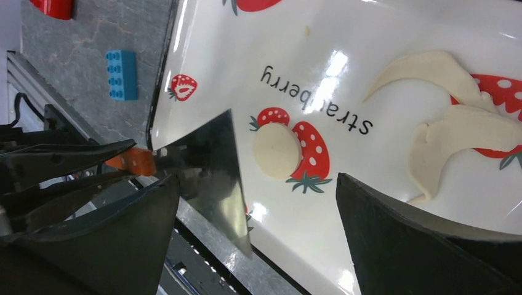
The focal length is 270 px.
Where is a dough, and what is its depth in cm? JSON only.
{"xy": [276, 142], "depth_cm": 24.7}
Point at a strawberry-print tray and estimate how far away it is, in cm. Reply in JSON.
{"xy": [277, 59], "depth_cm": 23.6}
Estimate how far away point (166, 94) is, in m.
0.315
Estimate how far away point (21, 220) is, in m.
0.155
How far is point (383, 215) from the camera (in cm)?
9.3
